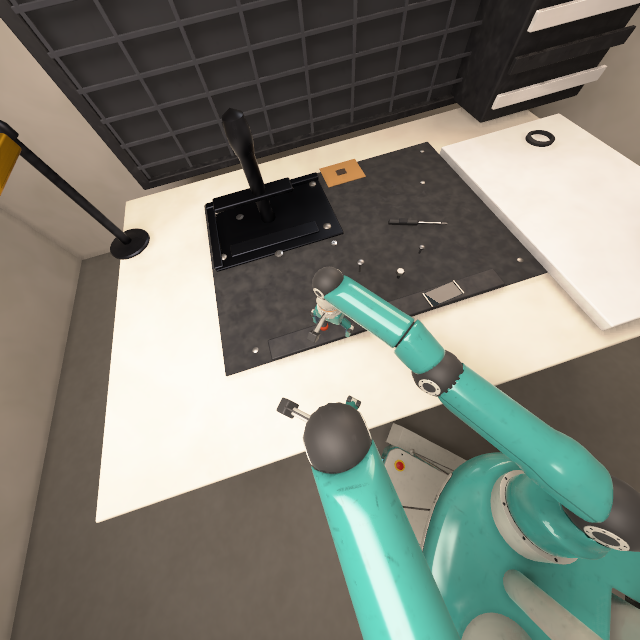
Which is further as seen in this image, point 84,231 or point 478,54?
point 84,231

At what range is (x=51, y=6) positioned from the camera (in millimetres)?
806

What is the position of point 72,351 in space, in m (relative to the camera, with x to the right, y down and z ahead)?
(-1.852, 0.236, 1.745)

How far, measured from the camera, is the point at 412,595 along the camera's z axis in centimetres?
17.2

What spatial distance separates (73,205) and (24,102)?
24.78 inches

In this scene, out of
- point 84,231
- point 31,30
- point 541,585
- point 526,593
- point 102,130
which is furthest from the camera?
point 84,231

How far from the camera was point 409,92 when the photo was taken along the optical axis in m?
1.295

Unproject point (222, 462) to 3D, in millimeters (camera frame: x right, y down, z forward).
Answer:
(-295, 431, 706)

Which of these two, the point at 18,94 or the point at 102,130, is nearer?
the point at 102,130

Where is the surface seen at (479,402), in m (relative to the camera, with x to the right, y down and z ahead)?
(0.276, 0.143, 0.404)

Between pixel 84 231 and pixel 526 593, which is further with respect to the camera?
pixel 84 231

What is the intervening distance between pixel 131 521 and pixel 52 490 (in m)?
0.558

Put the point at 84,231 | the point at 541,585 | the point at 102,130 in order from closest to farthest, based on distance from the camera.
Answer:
the point at 541,585 → the point at 102,130 → the point at 84,231

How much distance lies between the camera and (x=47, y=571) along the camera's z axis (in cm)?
120.7

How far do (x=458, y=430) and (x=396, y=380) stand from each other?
872 millimetres

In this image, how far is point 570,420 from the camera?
1.283 meters

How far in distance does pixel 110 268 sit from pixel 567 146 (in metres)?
3.194

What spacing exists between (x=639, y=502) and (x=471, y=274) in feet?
2.318

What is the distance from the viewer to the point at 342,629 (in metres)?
1.030

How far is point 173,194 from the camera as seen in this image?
1272 mm

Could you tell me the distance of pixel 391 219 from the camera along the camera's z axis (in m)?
1.022

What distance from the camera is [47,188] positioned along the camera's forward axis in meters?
1.617

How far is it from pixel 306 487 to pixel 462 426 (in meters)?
0.931
